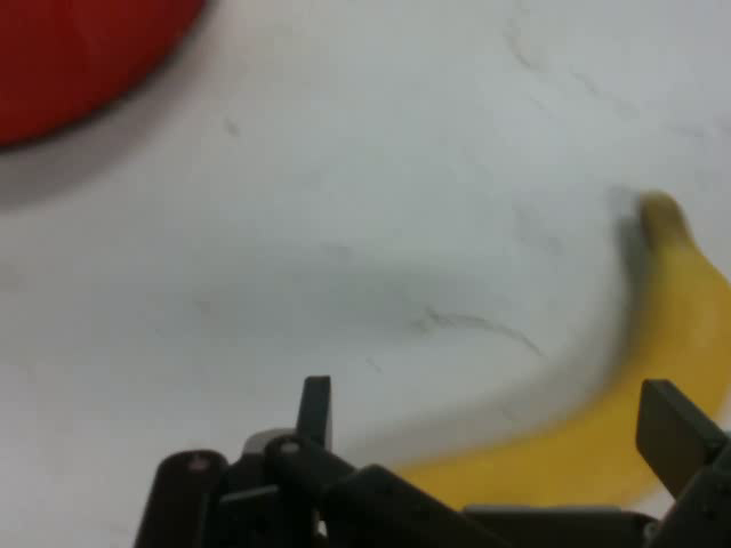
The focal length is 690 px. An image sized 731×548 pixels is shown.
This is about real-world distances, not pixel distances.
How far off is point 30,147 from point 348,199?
0.436 ft

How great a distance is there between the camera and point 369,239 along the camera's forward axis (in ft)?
0.92

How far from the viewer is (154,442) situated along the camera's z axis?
26.3 cm

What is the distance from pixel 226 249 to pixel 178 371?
2.04 inches

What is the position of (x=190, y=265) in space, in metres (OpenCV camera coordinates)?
(-0.071, -0.003, 0.279)

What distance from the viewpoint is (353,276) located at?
0.28m

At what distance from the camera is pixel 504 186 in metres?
0.29

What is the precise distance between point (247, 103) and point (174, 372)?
0.379 feet

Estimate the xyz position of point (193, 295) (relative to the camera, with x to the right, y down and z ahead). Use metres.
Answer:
(-0.069, 0.009, 0.276)

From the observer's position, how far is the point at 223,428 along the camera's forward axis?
0.867ft

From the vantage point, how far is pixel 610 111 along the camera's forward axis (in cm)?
29.3

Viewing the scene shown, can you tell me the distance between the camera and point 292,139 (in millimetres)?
290

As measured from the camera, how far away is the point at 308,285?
0.28 metres

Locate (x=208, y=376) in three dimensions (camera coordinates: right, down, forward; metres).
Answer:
(-0.061, 0.040, 0.270)

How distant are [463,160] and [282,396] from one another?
0.12 metres

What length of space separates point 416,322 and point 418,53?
0.12m

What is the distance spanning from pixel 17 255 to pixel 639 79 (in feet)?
0.88

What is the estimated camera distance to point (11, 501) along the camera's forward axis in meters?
0.26
